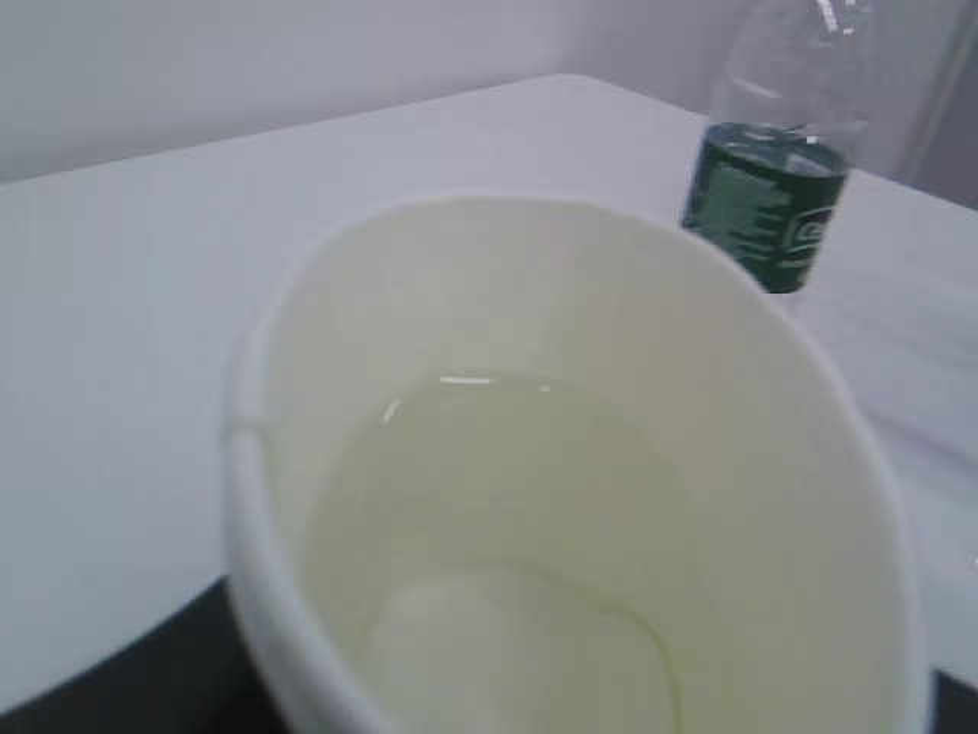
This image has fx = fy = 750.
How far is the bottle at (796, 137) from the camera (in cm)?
28.4
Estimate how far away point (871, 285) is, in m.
0.382
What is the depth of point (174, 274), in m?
0.311
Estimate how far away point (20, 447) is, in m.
0.226
